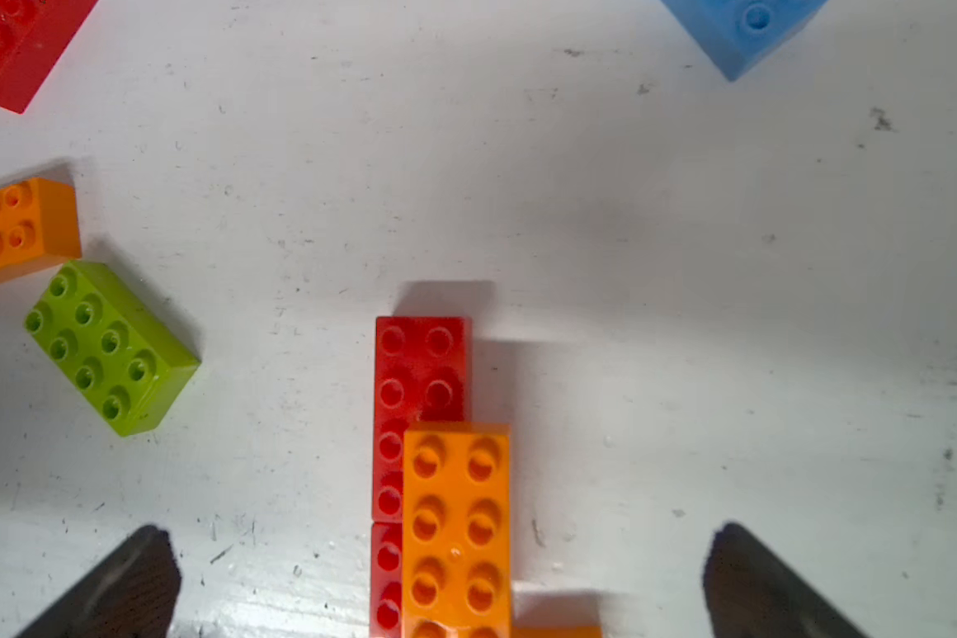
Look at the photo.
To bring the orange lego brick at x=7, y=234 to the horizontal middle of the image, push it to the right.
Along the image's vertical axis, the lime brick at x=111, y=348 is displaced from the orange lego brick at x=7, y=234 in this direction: down.
